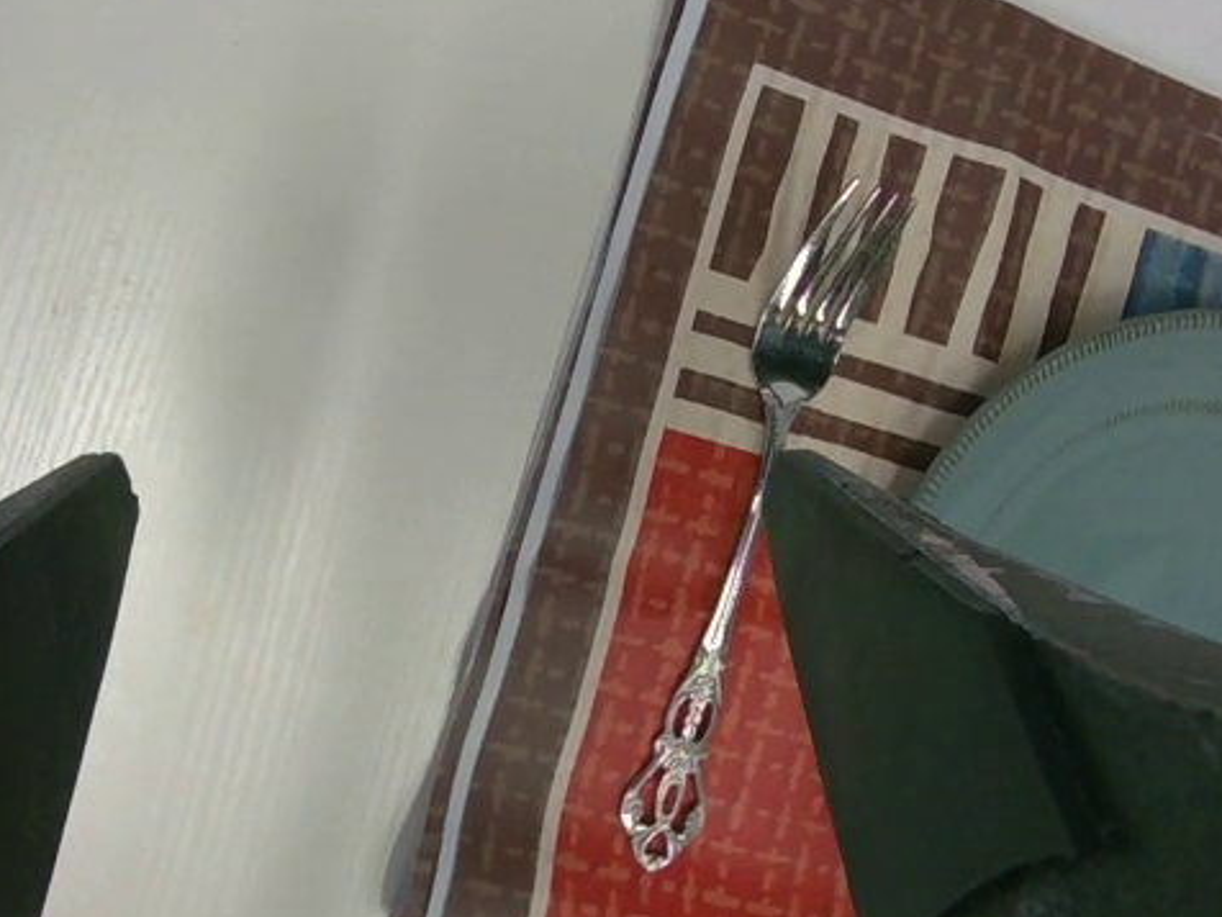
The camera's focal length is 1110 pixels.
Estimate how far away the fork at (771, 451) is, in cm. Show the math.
Actual size ≈ 20.0 cm
Endpoints: (634, 857), (856, 203)
Apparent size = √((856 - 634)² + (857 - 203)²) = 691 px
Distance from the camera = focal length · actual size / apparent size = 1110 · 20.0 / 691 = 32.1 cm
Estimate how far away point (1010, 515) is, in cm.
32.7
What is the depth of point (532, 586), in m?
0.313
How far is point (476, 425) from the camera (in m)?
0.310
